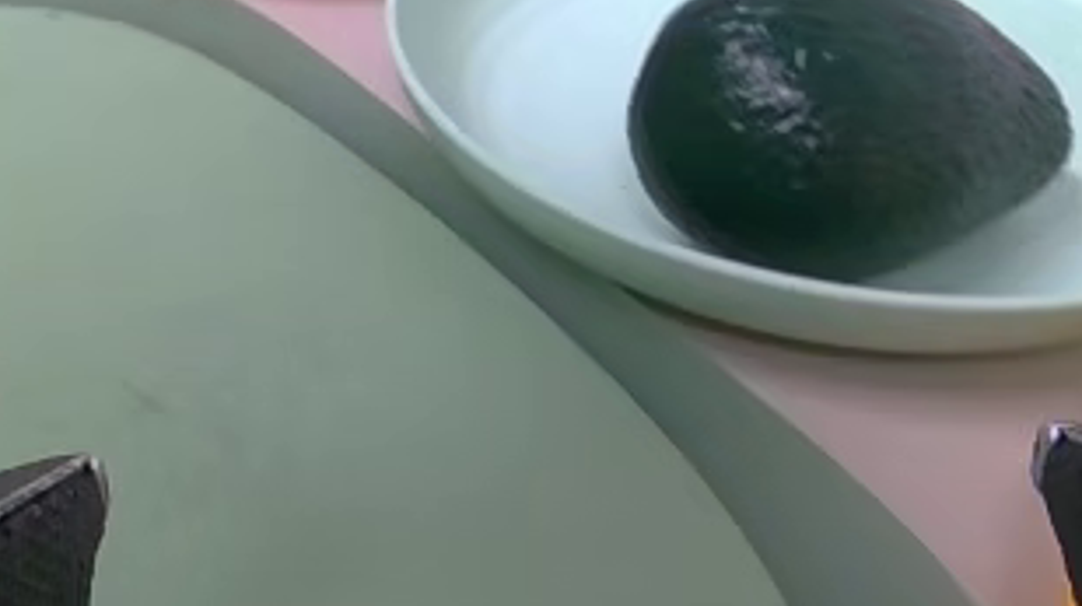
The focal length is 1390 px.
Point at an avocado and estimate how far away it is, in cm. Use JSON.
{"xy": [835, 117], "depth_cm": 22.7}
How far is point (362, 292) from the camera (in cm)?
24.8
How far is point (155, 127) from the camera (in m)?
0.29
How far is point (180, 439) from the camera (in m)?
0.22
